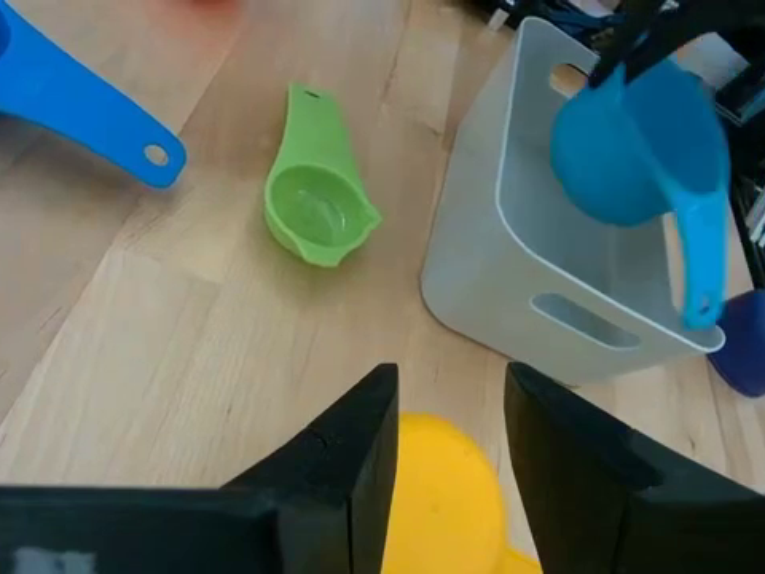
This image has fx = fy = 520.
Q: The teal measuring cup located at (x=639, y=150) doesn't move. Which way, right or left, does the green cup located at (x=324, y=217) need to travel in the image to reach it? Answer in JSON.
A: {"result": "right"}
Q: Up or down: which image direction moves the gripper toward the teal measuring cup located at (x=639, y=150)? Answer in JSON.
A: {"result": "up"}
